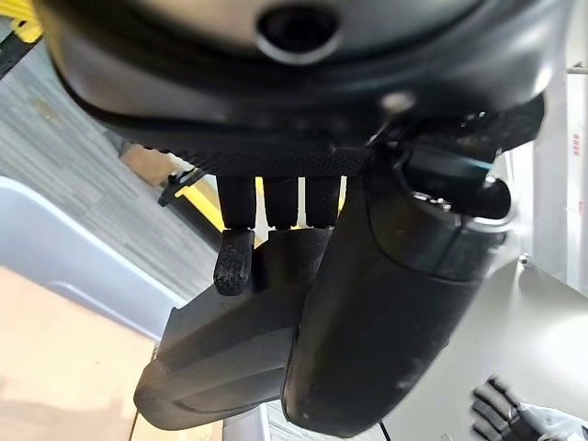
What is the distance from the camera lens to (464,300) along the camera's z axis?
6.2cm

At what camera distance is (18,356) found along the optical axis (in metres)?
0.306

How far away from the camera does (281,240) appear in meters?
0.130

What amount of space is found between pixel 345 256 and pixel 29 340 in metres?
0.442

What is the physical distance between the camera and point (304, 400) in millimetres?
90

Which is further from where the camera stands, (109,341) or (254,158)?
(109,341)

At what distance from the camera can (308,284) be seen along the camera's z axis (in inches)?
4.52

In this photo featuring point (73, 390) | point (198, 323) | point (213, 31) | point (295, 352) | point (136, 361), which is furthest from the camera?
point (136, 361)

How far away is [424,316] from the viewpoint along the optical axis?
63 millimetres

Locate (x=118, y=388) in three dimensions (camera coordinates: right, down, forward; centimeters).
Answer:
(-25.5, 21.5, 37.9)

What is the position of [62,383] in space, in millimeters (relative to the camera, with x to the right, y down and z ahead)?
(-288, 181, 327)

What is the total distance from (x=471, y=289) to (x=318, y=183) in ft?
0.281

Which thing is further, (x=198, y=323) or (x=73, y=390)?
(x=73, y=390)

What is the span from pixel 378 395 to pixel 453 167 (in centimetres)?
6.7

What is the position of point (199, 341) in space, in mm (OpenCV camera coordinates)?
(-60, 62, 157)

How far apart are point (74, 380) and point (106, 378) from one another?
39 millimetres

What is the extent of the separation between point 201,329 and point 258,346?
44 mm

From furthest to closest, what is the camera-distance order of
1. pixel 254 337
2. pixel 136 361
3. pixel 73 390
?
pixel 136 361, pixel 73 390, pixel 254 337

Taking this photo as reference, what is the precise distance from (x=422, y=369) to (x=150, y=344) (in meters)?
0.504

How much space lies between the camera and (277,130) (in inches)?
2.10

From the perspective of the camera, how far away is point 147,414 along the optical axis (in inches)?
9.61

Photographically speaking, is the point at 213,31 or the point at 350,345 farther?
the point at 350,345

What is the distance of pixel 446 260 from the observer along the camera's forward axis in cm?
5.6
